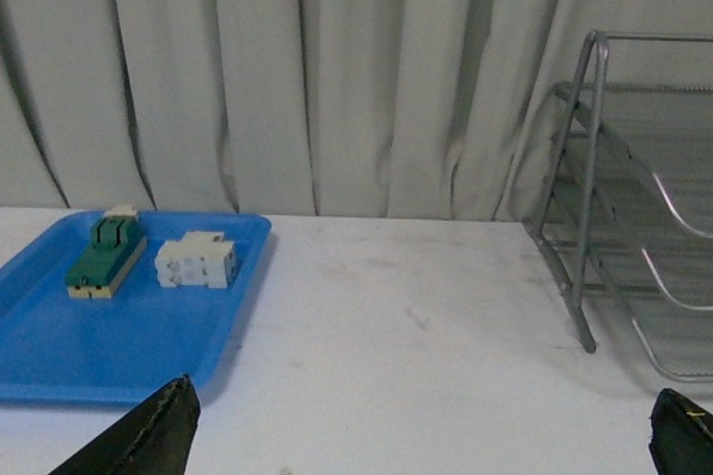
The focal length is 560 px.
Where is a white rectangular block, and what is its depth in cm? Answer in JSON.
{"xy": [196, 260], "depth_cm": 59.6}
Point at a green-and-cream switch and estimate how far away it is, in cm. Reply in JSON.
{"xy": [104, 253], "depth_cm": 61.2}
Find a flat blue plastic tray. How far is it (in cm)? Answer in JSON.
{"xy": [42, 357], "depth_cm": 50.9}
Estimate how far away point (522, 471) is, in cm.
40.9
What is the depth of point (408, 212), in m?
0.751
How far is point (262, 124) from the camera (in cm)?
68.1
